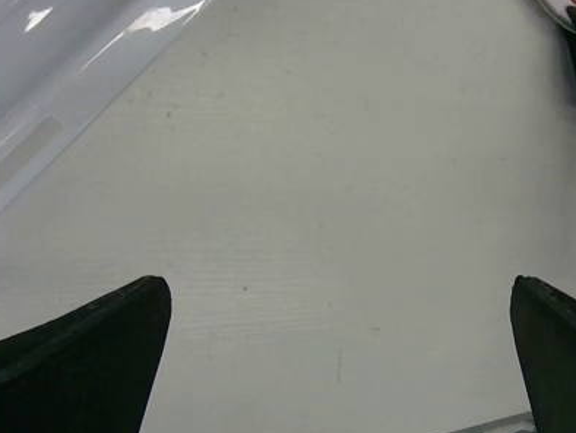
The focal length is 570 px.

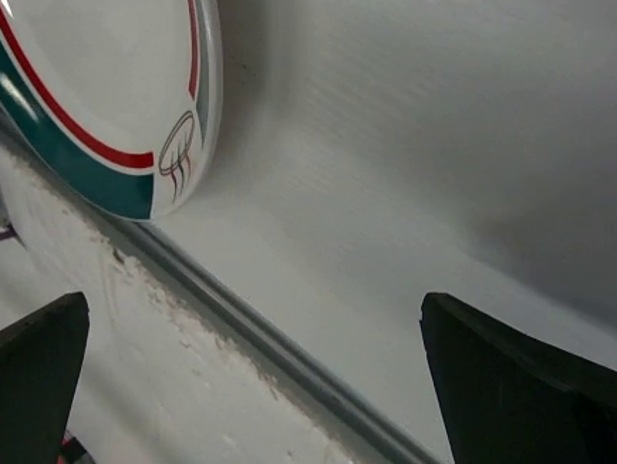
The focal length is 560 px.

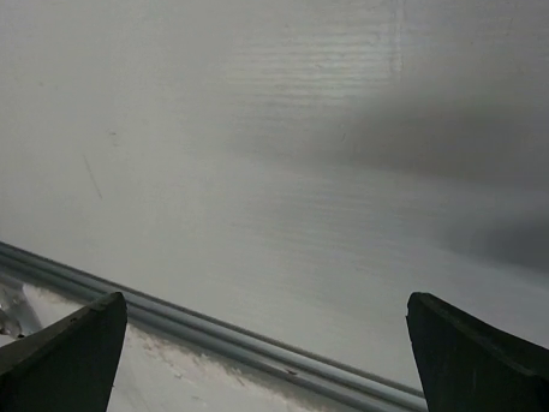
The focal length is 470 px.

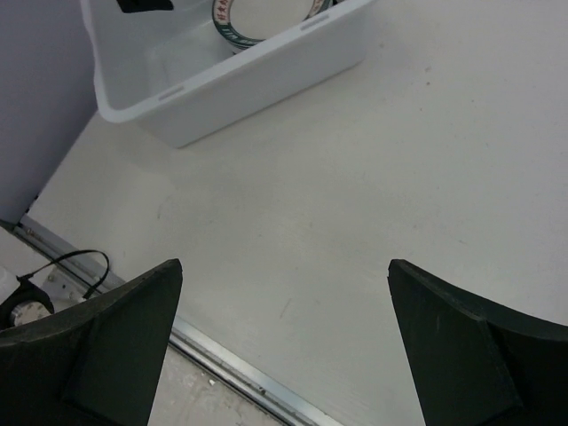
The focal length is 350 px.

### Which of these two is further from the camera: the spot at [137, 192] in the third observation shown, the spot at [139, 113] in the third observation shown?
spot at [137, 192] in the third observation shown

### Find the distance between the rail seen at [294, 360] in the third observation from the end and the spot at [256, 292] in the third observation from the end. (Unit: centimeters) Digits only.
3.9

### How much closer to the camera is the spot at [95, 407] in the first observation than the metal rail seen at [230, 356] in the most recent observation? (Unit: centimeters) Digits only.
36.2

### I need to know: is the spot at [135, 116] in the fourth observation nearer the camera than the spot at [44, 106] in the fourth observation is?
yes

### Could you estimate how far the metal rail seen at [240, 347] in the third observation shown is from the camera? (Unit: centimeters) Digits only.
27.9

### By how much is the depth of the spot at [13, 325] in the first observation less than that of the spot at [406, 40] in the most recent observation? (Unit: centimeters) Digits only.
19.0

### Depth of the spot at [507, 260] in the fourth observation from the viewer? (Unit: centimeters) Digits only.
43.2

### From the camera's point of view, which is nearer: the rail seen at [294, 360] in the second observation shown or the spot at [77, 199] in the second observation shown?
rail seen at [294, 360] in the second observation shown

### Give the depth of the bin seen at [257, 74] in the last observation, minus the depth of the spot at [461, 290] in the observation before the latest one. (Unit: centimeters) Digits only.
31.5

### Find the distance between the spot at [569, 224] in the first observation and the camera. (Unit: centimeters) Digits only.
57.9

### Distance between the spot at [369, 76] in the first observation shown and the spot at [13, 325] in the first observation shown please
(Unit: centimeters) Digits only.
30.7

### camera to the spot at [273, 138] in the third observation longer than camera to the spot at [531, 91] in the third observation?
yes

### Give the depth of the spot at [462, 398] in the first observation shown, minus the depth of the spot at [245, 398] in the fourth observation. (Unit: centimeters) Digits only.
9.0

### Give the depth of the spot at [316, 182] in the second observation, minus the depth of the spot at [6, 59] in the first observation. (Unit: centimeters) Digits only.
-16.7

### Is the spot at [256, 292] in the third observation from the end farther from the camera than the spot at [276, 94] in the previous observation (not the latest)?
yes

